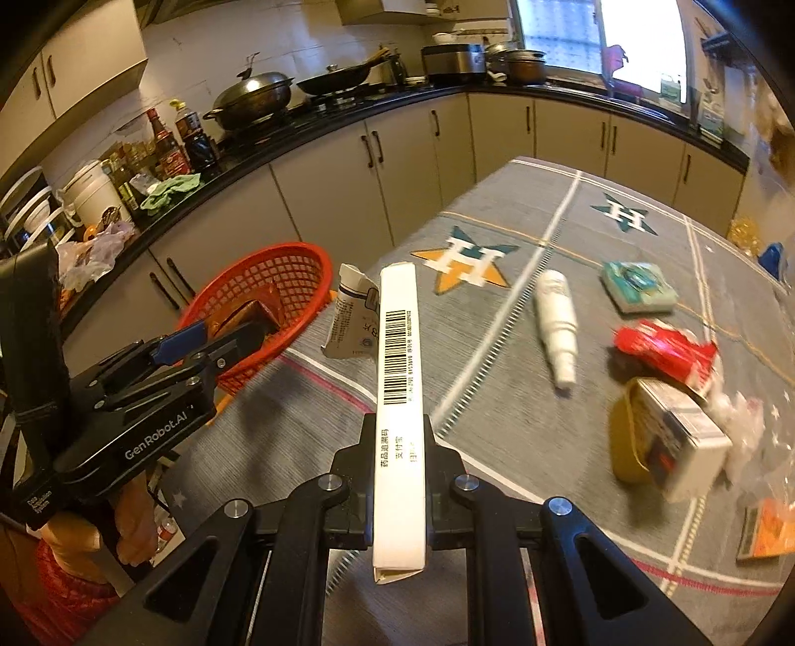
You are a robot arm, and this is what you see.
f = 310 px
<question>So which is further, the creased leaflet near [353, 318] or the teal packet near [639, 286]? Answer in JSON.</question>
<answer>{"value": "teal packet"}</answer>
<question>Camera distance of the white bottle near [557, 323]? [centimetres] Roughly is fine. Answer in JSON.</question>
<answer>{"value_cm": 19}</answer>
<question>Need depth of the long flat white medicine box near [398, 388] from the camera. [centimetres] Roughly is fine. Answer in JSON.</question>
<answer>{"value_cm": 9}</answer>
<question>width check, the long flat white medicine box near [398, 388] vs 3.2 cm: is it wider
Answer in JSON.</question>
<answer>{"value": false}</answer>
